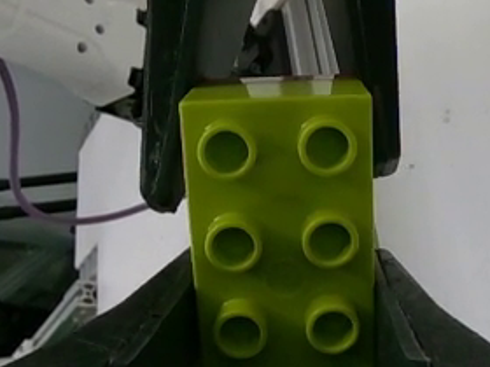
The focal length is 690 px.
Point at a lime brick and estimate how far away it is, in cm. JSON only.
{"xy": [280, 285], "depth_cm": 12.3}
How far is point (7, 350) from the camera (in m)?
2.253
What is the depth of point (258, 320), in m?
0.121
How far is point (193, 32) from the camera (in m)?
0.123
